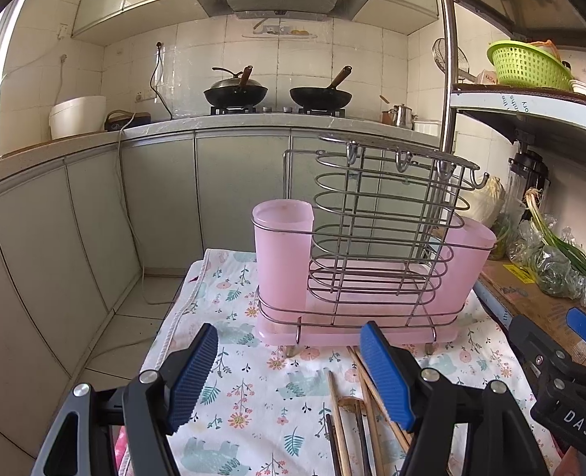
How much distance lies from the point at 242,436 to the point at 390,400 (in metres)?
0.188

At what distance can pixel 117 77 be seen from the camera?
3.793 ft

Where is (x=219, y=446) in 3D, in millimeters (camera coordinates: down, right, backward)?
(188, -67, -165)

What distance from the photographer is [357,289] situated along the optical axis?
0.328m

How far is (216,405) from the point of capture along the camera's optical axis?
0.685 ft

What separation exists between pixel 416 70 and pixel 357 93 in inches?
16.95

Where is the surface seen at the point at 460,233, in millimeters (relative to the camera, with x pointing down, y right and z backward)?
(-9, 176, -226)

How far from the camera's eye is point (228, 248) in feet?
3.771

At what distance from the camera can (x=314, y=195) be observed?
1069 mm

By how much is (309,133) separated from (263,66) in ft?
2.447

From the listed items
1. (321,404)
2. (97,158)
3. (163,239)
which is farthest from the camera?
(163,239)

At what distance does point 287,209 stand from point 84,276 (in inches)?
35.32

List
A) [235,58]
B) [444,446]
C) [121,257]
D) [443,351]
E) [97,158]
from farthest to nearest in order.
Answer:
[235,58] > [121,257] > [97,158] > [443,351] > [444,446]

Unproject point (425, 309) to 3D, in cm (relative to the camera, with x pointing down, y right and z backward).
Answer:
(8.4, 16.2, -27.0)

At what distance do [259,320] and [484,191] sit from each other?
22.55 inches

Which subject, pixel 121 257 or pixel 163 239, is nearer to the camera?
pixel 121 257

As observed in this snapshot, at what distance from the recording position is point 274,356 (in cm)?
27.9

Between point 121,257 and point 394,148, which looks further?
point 121,257

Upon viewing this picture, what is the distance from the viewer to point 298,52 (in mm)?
1247

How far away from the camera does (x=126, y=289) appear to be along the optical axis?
3.317 ft

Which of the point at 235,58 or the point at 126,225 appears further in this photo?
the point at 235,58

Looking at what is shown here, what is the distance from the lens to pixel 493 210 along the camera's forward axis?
454 millimetres

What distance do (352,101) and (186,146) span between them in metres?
1.033
